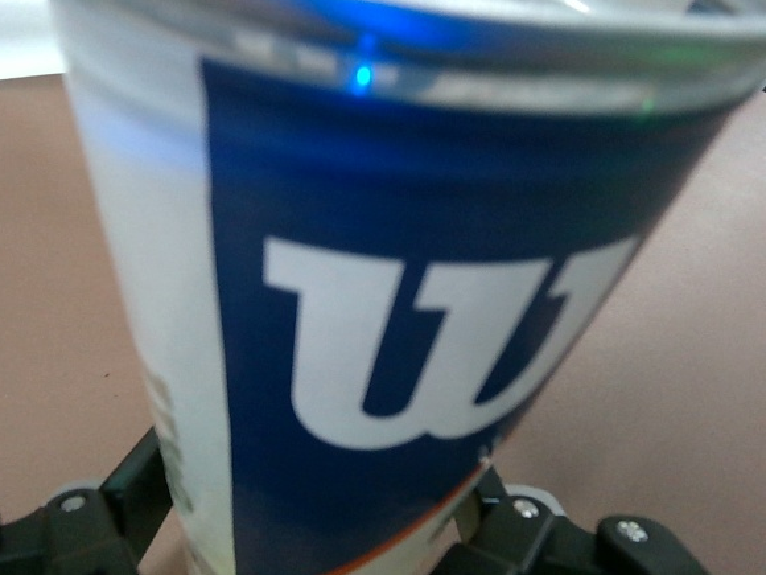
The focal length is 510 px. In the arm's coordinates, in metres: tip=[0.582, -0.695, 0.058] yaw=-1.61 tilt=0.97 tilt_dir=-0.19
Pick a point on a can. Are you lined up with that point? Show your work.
Can: pixel (383, 168)
Going straight down, the gripper lands at: (315, 463)
Gap right in the image ~ -0.007 m (measured in the arm's xy plane; from this camera angle, the point appears right of the landing spot)
Gap up in the image ~ -0.012 m (measured in the arm's xy plane; from this camera angle, the point appears above the landing spot)
Image right, in the arm's axes = (cos(yaw), sin(yaw)) = (cos(-1.61), sin(-1.61)) = (-0.039, -0.999)
Image up, in the arm's axes = (-sin(yaw), cos(yaw)) = (0.999, -0.039)
Move = gap right * image right + gap up * image up = -0.007 * (-0.039, -0.999) + (-0.012) * (0.999, -0.039) = (-0.012, 0.007) m
Goal = tip + move = (0.582, -0.695) + (-0.012, 0.007) = (0.570, -0.688) m
Distance to move = sqrt((-0.012)**2 + 0.007**2) = 0.014 m
Lined up (within 0.02 m)? 0.014 < 0.02, so yes
